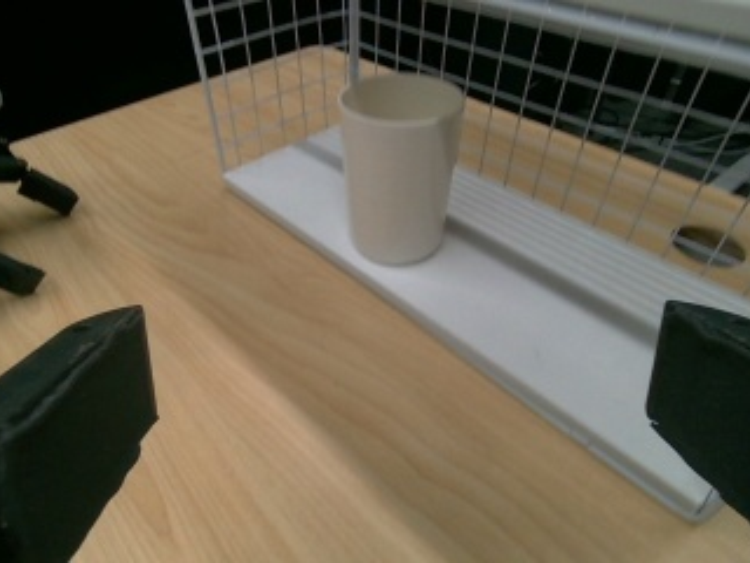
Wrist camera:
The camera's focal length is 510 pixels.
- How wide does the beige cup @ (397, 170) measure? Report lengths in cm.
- 6.3 cm, roughly.
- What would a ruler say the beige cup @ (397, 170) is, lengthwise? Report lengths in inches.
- I'd say 4.7 in.
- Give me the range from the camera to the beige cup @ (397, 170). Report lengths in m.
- I'd estimate 0.283 m.
